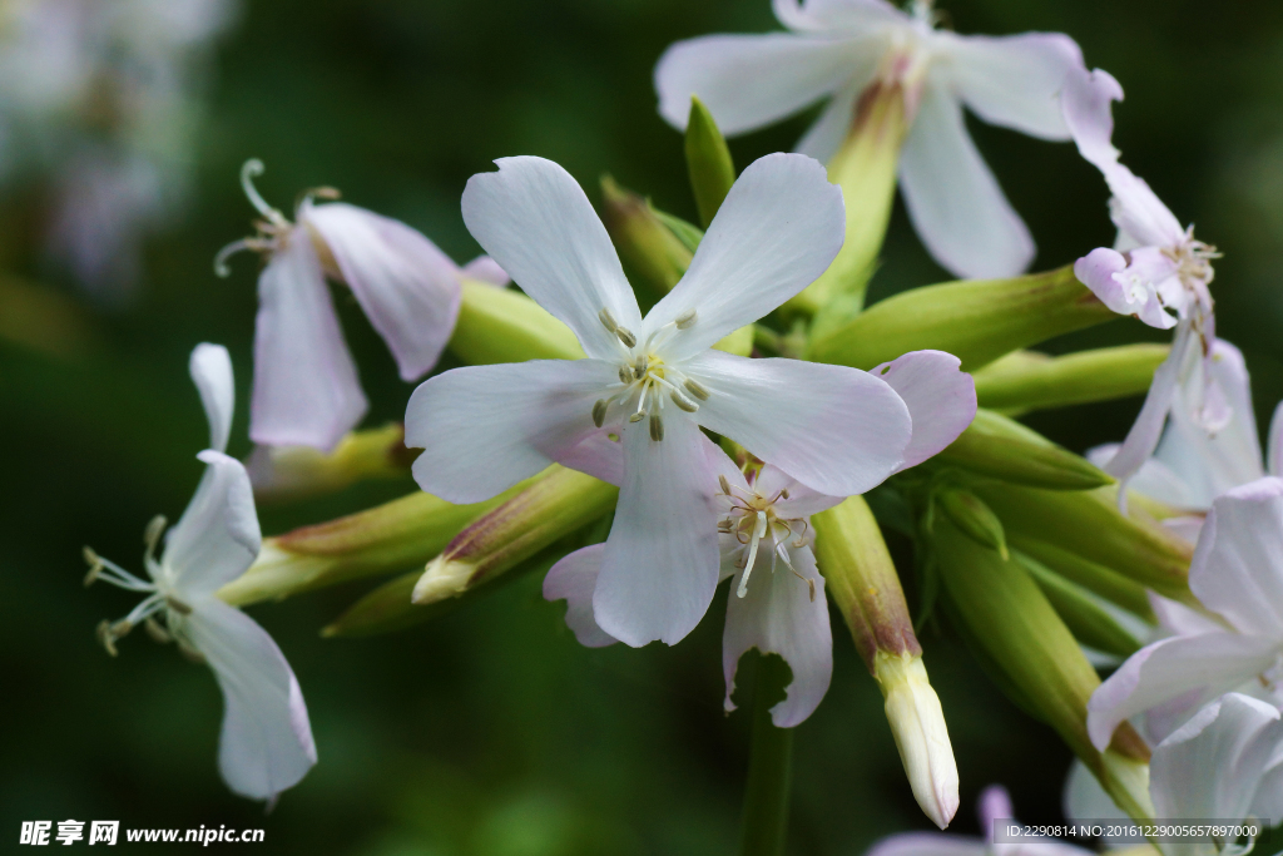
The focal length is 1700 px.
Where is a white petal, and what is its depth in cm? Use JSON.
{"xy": [659, 538], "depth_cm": 10.3}
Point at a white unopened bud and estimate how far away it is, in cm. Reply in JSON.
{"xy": [920, 735], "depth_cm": 10.4}
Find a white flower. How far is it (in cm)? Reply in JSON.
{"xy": [655, 377], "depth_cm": 10.6}
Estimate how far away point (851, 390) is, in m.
0.100
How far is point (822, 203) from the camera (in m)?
0.101
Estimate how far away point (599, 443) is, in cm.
10.6
